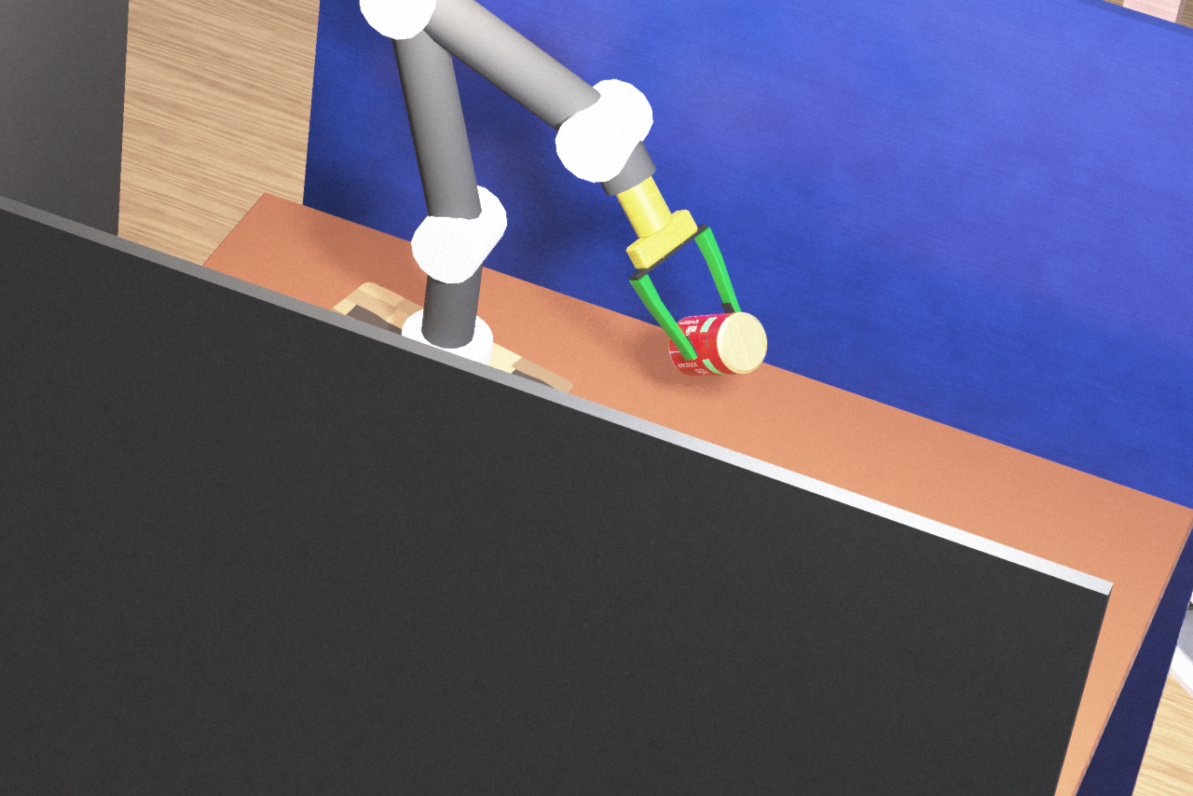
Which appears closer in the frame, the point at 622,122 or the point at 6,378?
the point at 6,378

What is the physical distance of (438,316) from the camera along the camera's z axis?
15.126 feet

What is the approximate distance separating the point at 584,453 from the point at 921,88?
1052mm

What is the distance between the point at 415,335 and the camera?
4652mm

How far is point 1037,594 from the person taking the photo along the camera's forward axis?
11.936 ft

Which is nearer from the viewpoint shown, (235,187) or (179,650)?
(179,650)

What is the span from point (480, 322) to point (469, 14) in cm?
47.9

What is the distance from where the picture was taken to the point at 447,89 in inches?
174.53

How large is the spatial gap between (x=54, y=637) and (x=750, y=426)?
0.945m

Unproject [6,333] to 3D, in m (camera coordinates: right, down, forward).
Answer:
(-0.630, -0.069, 3.973)

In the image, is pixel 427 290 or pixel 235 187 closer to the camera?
pixel 427 290

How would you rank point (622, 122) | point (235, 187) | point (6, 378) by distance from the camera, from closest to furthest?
point (6, 378), point (622, 122), point (235, 187)

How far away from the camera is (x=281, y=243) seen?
482.4cm

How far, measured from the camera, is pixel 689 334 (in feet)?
14.752

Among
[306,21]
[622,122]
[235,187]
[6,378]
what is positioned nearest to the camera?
[6,378]

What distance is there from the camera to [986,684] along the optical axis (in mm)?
3729

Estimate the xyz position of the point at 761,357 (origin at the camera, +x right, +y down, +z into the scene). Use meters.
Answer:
(0.198, -0.049, 4.474)

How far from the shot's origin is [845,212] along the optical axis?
4.768 meters

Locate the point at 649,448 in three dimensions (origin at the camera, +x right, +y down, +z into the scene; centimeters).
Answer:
(5.3, 5.1, 372.2)

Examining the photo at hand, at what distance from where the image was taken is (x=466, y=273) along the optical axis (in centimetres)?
453.5

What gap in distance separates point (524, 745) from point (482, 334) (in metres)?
0.791

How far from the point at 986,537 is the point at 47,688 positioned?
114.9cm

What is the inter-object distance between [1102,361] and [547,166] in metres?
0.773
